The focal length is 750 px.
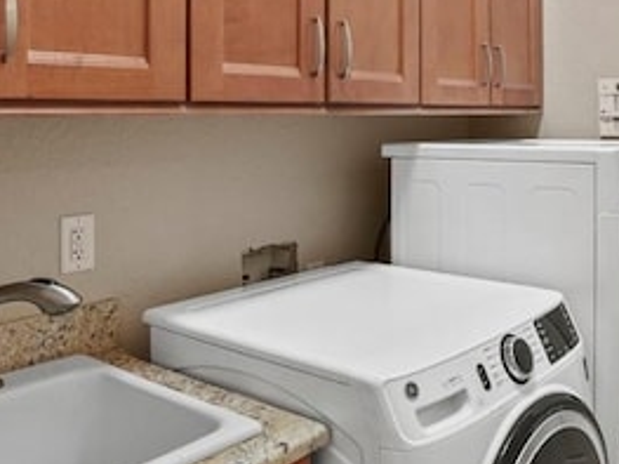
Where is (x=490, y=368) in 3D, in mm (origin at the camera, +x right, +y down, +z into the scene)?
(329, 242, 1363)

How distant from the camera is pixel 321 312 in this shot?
1647 millimetres

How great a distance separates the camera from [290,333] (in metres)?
1.49

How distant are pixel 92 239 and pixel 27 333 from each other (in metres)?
0.22

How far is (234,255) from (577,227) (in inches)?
33.8

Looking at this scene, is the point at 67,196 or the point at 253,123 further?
the point at 253,123

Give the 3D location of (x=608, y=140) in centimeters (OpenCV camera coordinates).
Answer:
(99, -30, 237)

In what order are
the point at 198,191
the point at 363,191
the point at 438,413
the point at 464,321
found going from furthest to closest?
1. the point at 363,191
2. the point at 198,191
3. the point at 464,321
4. the point at 438,413

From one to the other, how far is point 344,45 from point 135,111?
55 centimetres

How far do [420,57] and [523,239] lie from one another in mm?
537

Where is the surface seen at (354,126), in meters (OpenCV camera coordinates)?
(0.14, -0.33, 2.30)

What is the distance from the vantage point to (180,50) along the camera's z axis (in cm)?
135

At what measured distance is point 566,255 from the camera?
174cm

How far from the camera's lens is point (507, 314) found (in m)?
1.55

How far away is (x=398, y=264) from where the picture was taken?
2.10 meters

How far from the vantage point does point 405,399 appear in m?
1.21

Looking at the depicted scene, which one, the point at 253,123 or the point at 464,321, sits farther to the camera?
the point at 253,123

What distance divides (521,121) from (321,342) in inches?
61.1

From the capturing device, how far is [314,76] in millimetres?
1612

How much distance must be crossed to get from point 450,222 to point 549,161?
1.14 feet

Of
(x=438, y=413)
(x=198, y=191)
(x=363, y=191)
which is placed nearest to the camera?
(x=438, y=413)

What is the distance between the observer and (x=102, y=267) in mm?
1718

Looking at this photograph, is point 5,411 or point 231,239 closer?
point 5,411
